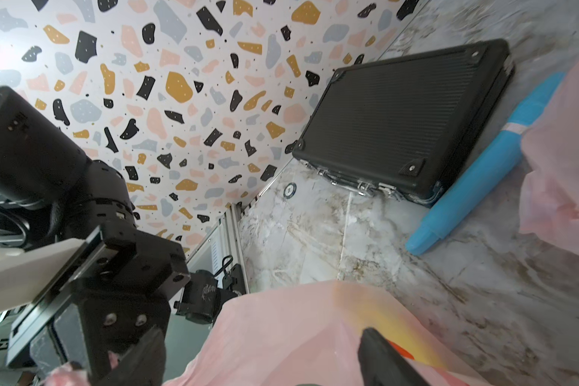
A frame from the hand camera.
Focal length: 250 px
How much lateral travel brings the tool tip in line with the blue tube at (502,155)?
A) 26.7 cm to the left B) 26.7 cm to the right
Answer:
B) 26.7 cm to the right
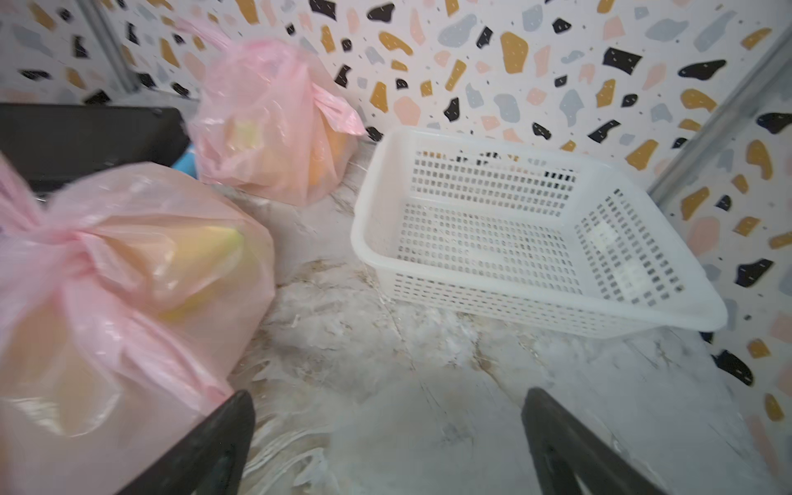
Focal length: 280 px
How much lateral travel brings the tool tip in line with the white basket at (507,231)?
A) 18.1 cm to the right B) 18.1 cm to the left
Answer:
A) 18.1 cm to the right
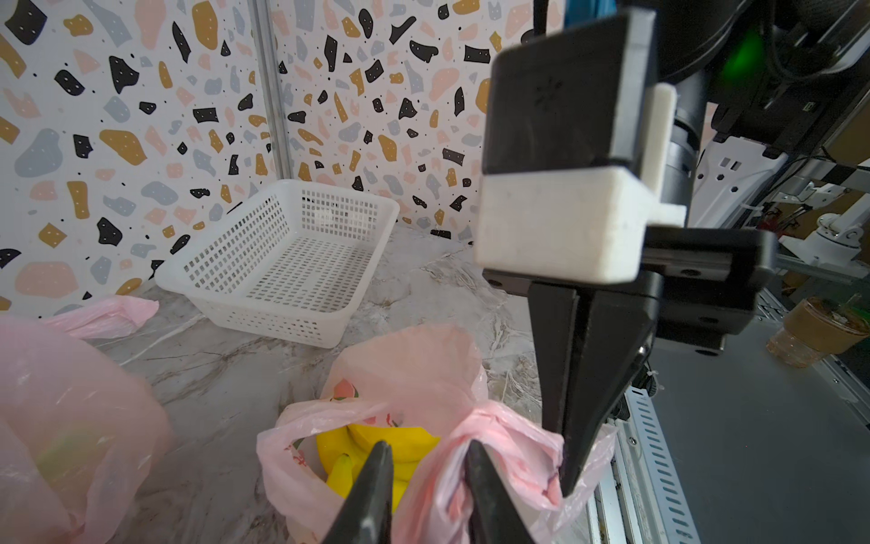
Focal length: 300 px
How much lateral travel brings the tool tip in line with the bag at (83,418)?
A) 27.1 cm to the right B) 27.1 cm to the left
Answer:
B) 27.1 cm to the left
